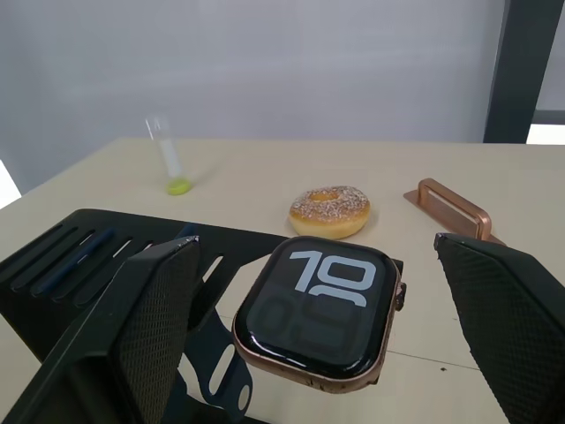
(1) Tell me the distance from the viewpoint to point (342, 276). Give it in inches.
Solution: 4.0 in.
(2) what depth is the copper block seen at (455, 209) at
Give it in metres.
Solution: It's about 0.371 m away.
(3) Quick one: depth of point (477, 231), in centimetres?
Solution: Somewhere near 34.3 cm.
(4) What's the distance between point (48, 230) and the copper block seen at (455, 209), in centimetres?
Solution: Roughly 36.4 cm.
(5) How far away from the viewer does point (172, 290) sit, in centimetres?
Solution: Around 8.0 cm.
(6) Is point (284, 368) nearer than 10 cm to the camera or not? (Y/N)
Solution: Y
